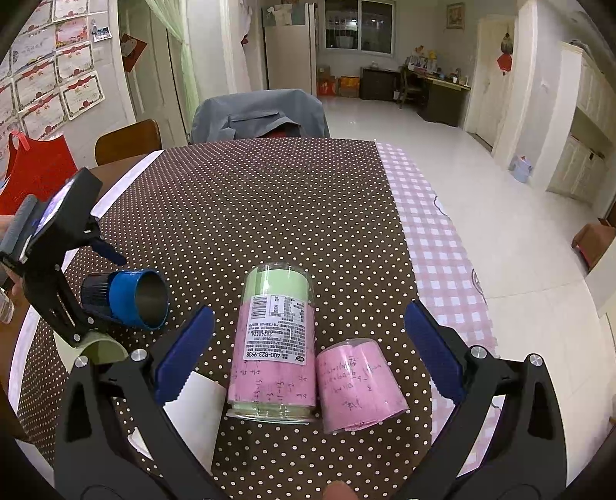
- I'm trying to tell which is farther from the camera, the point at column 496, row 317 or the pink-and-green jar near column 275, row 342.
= point at column 496, row 317
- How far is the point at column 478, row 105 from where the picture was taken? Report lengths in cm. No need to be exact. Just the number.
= 250
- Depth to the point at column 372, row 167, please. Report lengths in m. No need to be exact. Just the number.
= 0.45
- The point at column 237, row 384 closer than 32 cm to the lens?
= Yes.
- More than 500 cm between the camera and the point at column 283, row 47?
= No.
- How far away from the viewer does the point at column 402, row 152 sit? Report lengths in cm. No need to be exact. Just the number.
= 51
